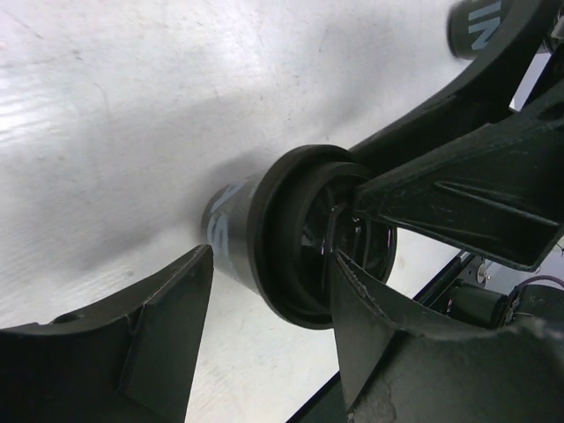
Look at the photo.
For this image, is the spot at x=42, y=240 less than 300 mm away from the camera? Yes
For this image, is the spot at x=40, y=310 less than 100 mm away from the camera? No
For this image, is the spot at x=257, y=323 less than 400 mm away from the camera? Yes
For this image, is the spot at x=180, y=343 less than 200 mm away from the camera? Yes
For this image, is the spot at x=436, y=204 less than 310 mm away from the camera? Yes
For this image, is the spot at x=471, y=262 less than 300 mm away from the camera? No
